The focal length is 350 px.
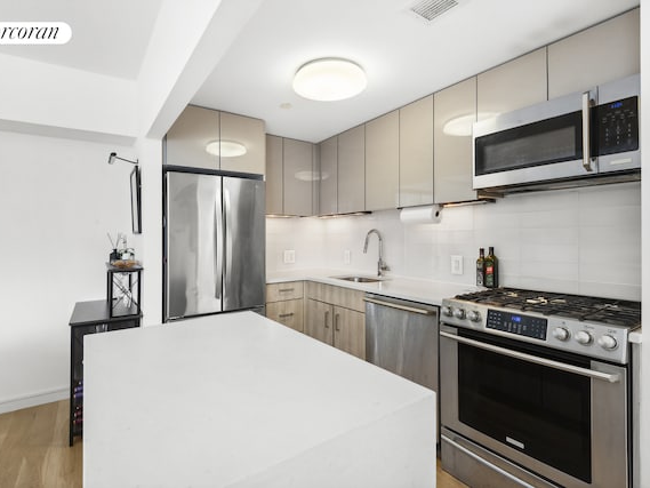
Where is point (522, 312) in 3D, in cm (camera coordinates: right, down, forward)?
(92, 32, 167)

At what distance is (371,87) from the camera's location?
2433 millimetres

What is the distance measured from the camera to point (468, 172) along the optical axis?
2.27 metres

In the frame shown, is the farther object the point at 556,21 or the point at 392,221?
the point at 392,221

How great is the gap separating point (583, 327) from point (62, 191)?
3.41 m

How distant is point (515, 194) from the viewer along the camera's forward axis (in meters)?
2.32

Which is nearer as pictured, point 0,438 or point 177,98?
point 177,98

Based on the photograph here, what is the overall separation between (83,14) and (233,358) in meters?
1.95

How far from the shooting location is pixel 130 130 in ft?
8.26

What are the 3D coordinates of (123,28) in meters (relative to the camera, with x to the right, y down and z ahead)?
(-1.10, -1.18, 1.87)

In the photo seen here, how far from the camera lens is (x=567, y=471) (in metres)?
1.53

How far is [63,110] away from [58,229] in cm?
92

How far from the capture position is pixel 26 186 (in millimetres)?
2537

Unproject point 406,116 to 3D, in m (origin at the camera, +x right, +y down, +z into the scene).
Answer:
(0.62, -0.99, 2.72)

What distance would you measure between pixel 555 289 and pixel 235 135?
2.54 metres

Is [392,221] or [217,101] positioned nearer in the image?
[217,101]

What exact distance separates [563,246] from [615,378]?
36.6 inches

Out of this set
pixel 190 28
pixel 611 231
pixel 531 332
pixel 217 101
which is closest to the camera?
pixel 190 28

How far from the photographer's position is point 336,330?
2.91 meters

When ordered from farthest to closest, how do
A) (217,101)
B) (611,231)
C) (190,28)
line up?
(217,101), (611,231), (190,28)

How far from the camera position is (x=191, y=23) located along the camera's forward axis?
1.27 metres

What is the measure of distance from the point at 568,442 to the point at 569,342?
0.44 metres

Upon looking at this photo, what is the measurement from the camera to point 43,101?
2236 millimetres
